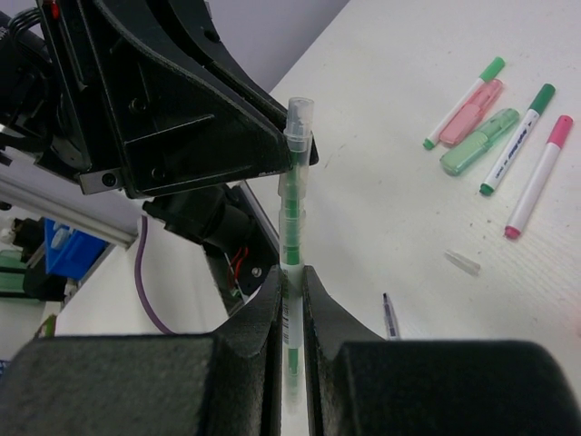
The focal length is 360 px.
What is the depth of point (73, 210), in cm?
67.5
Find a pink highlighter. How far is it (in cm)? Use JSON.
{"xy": [473, 111], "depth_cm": 37.7}
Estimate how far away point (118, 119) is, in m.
0.15
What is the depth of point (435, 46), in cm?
46.3
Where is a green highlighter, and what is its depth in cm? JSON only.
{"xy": [483, 138], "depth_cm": 35.8}
